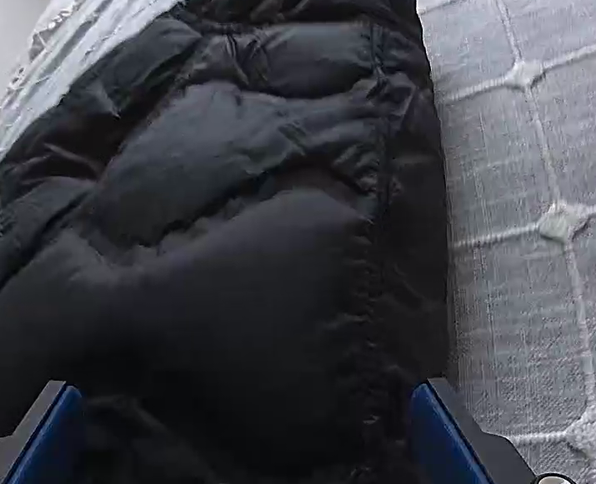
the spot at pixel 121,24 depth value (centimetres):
54.6
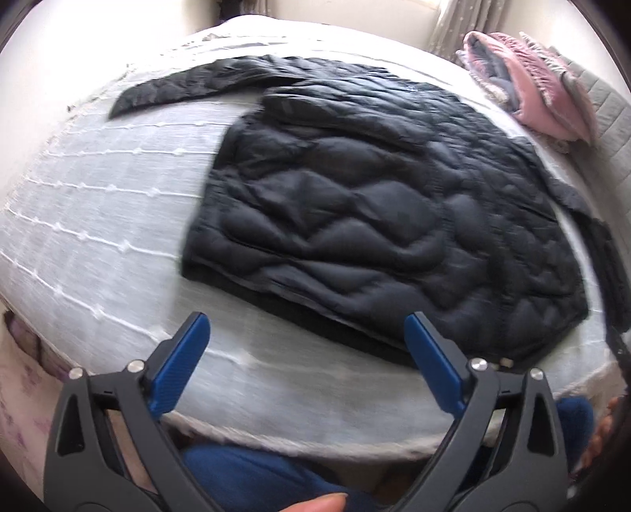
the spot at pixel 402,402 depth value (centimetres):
14.5
